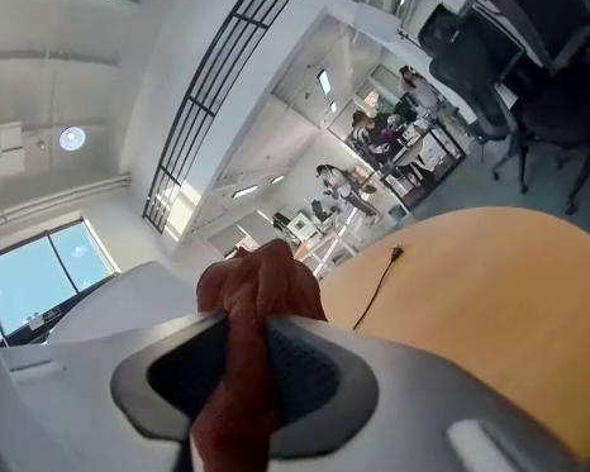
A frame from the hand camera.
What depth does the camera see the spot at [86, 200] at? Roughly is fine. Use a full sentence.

Along the camera's viewing axis, the spot at [86, 200] is 2.7 meters out.

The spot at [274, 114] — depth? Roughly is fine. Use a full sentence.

The camera sees the spot at [274, 114] at a depth of 2.8 meters.

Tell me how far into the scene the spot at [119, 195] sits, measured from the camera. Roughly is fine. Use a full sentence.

From where the picture was taken, the spot at [119, 195] is about 3.4 meters away.

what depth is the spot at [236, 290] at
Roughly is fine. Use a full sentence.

The distance between the lens and the spot at [236, 290] is 0.1 meters.

